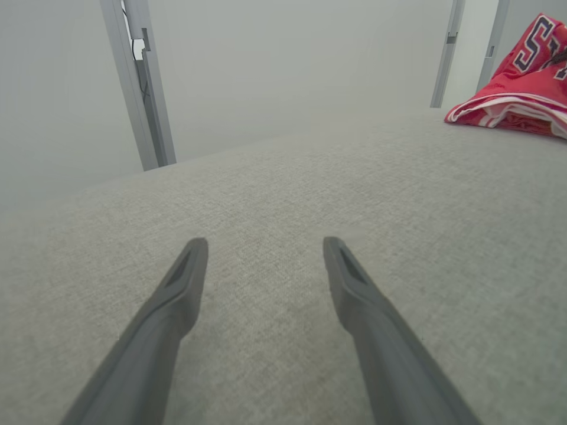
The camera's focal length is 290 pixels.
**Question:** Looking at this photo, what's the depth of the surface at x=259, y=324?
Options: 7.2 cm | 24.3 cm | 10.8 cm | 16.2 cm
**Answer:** 10.8 cm

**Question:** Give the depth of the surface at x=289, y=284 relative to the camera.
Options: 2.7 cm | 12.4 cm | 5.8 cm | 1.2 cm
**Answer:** 12.4 cm

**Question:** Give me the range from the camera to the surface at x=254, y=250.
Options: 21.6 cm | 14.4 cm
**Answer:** 14.4 cm

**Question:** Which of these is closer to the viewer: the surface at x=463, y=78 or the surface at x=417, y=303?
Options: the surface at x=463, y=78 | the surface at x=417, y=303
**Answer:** the surface at x=417, y=303

